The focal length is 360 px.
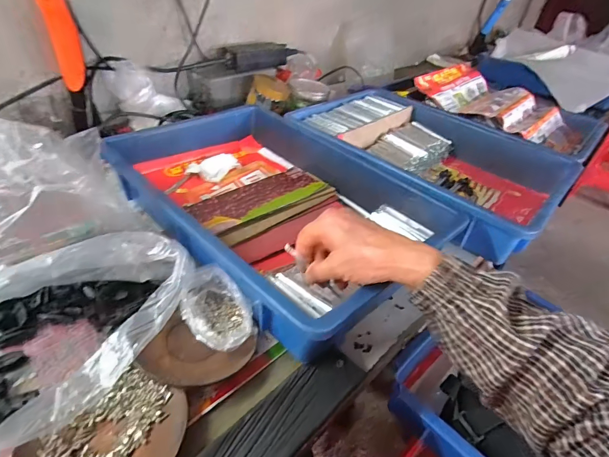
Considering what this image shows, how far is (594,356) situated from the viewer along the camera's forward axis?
24.2 cm

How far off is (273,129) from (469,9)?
126.3 centimetres

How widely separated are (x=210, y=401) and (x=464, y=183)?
559 millimetres

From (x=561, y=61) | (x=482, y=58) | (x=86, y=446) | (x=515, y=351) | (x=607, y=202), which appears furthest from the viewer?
(x=607, y=202)

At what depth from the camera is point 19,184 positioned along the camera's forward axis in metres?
0.318

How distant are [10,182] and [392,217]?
16.88 inches

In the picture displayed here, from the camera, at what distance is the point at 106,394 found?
0.982ft

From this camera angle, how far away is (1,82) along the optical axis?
1.699 feet

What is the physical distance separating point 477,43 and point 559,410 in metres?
1.762

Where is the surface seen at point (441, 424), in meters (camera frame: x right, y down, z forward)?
(0.145, 0.207, 0.382)

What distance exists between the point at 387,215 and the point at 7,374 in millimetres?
449

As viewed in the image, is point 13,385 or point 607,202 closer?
point 13,385

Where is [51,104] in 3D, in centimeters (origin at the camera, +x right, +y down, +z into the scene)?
(-39.9, -19.6, 56.8)

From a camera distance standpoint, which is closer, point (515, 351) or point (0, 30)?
point (515, 351)

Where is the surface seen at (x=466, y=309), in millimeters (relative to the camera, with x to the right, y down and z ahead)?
(119, 59, 265)

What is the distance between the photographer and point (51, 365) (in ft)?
1.068

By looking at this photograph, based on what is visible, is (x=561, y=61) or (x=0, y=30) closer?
(x=0, y=30)

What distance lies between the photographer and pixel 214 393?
318 millimetres

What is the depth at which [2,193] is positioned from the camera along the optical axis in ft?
1.017

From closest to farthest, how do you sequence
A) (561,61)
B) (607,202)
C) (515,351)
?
(515,351) < (561,61) < (607,202)

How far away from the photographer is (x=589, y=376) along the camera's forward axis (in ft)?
0.772

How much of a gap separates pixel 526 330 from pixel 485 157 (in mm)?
545

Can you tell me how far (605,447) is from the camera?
23.1cm
